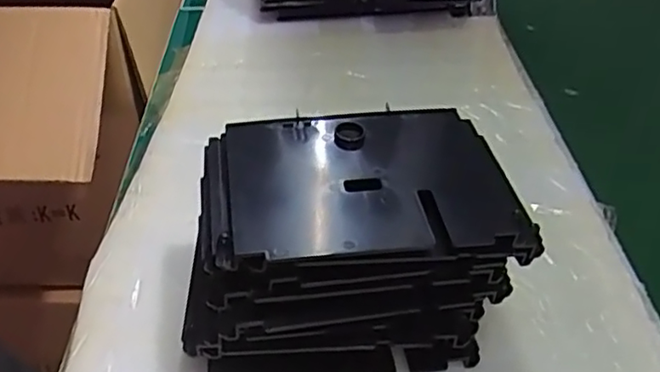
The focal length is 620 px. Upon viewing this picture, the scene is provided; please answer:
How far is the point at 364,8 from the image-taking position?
86.0cm

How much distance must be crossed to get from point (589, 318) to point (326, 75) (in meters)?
0.43

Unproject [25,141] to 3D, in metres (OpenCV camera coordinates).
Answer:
(-0.344, -0.050, 0.687)

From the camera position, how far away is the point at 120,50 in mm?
670

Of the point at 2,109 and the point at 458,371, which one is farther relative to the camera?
the point at 2,109

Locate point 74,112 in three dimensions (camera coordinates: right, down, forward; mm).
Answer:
(-273, -78, 651)

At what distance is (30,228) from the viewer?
792mm

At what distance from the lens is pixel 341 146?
40.8 centimetres

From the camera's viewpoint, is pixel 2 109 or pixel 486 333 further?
pixel 2 109

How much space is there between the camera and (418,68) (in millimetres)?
730

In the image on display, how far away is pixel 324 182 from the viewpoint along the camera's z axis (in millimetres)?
384

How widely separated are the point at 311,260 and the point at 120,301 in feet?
0.68

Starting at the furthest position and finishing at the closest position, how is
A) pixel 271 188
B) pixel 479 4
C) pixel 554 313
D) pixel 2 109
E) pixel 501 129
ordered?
pixel 479 4 → pixel 2 109 → pixel 501 129 → pixel 554 313 → pixel 271 188

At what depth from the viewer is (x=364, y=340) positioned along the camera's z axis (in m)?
0.38

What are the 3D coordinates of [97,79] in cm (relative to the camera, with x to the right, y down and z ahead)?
(-23.4, -10.7, 61.5)

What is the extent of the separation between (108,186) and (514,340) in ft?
1.74

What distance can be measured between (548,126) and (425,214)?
1.069 ft

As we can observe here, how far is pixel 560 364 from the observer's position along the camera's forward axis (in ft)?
1.40

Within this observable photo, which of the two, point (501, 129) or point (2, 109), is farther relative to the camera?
point (2, 109)

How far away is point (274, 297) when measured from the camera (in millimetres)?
354

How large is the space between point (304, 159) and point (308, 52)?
393mm

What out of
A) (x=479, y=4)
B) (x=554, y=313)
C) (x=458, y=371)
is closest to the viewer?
(x=458, y=371)

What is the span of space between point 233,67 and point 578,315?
1.547ft
